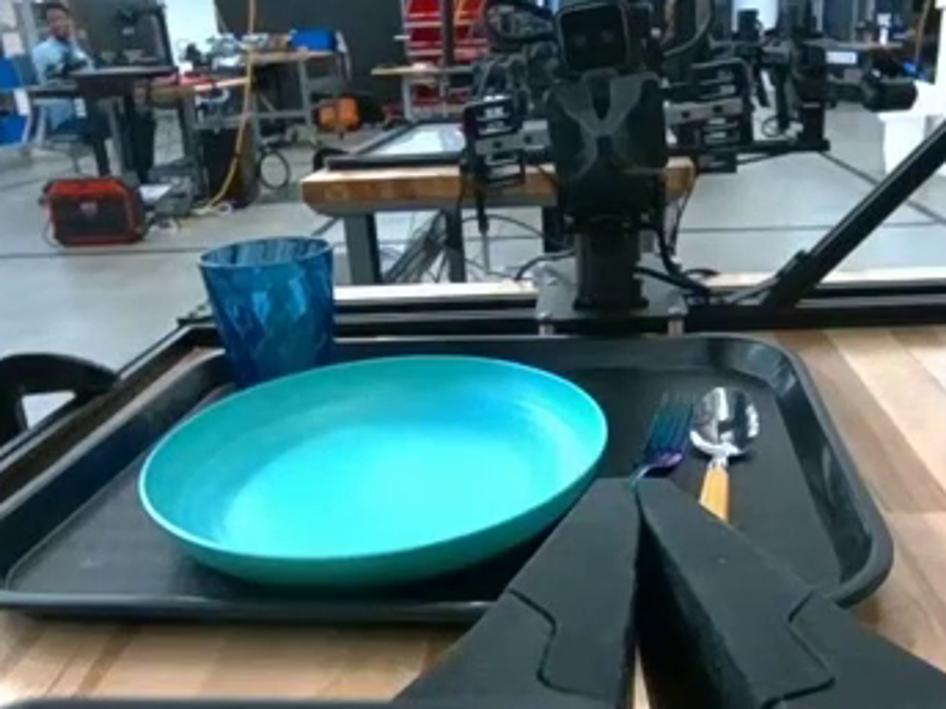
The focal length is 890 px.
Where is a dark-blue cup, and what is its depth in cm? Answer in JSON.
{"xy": [268, 276], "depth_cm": 57.3}
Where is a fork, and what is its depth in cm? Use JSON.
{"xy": [666, 443], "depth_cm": 56.1}
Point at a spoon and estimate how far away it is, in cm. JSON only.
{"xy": [727, 419], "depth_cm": 59.0}
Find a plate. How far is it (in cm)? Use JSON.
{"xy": [372, 471], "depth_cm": 53.6}
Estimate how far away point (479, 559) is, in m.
0.42
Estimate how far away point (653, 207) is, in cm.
72.5
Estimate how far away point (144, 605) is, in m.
0.40
